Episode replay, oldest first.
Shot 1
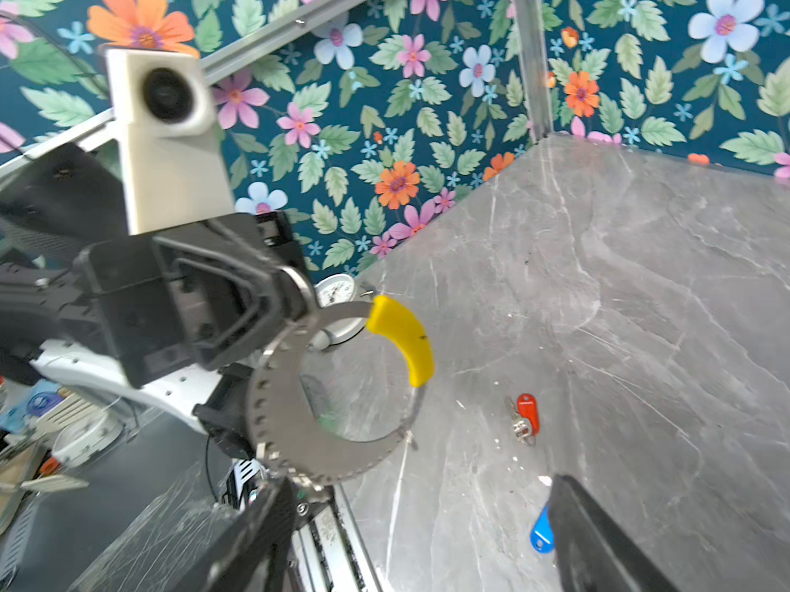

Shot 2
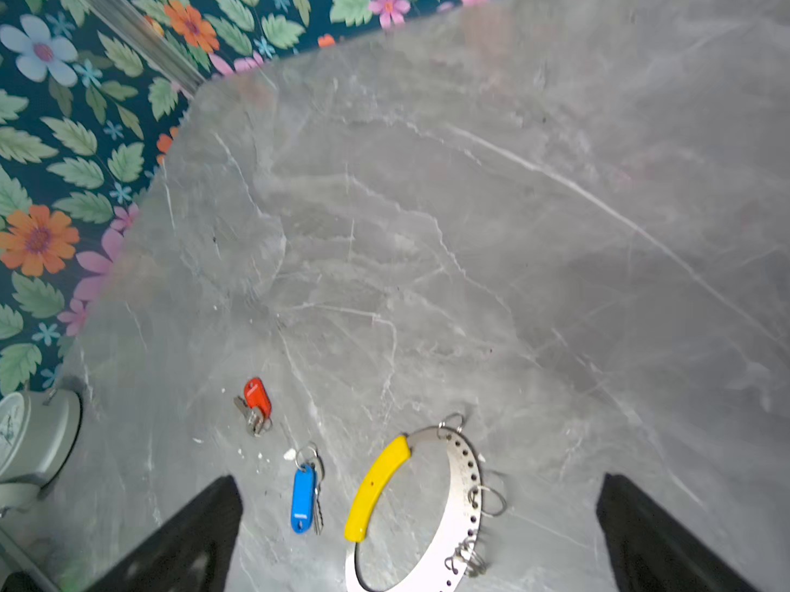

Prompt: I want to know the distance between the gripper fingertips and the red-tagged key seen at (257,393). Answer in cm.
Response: 31.9 centimetres.

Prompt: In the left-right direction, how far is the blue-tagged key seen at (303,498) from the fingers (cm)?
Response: 9.4 centimetres to the left.

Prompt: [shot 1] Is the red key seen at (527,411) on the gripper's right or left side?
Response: Right.

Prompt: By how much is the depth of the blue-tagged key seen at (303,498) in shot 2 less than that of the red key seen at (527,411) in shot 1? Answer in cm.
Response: 11.9 centimetres.

